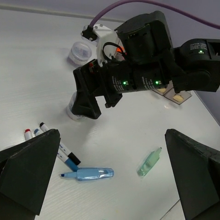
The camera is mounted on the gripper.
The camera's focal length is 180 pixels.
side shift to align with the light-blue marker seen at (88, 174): left 5.9 centimetres
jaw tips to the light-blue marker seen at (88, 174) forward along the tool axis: 5.6 centimetres
